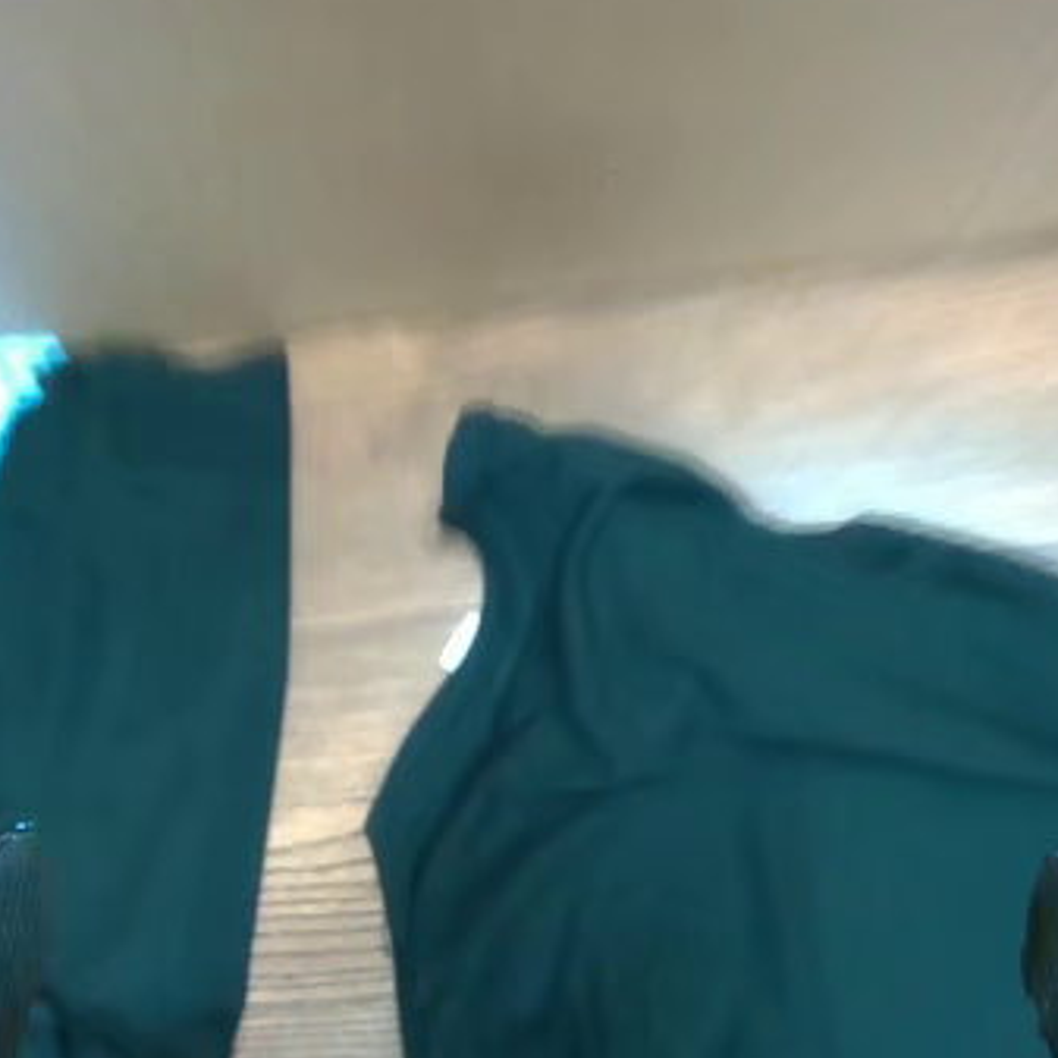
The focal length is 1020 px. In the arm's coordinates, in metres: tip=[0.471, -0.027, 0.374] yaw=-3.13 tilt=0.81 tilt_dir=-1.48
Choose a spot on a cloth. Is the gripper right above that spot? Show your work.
Cloth: pixel (770, 739)
Where the gripper would land: (607, 889)
Error right in the picture ≈ 0.075 m
Error up in the picture ≈ 0.065 m
Picture right, in the arm's axes = (cos(yaw), sin(yaw)) = (cos(-3.13), sin(-3.13)) = (-1.000, -0.012)
Picture up, in the arm's axes = (-sin(yaw), cos(yaw)) = (0.012, -1.000)
Move = error right × picture right + error up × picture up = 0.075 × (-1.000, -0.012) + 0.065 × (0.012, -1.000) = (-0.074, -0.066) m
New position = tip + move = (0.471, -0.027) + (-0.074, -0.066) = (0.397, -0.093) m
Length of the move = √((-0.074)² + (-0.066)²) = 0.099 m
Lined up (within 0.02 m)? 0.099 ≥ 0.02, so no
